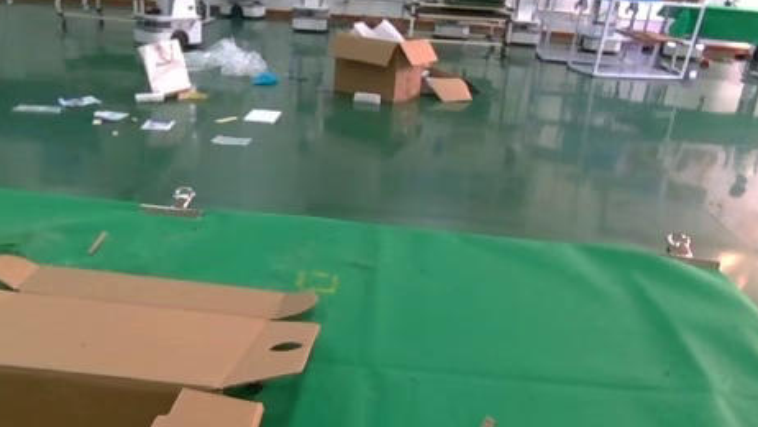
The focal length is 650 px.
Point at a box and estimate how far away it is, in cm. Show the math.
Position in the image: (379, 68)
Opposite edges: (335, 64), (423, 72)
Span in pixels = √((423 - 335)² + (72 - 64)²) = 88 px
True span ≈ 57.2 cm
Depth = focal length × true span / span in pixels = 650 × 57.2 / 88 = 422.5 cm
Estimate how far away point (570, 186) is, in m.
3.010
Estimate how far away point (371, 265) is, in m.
0.677
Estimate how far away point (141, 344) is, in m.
0.464
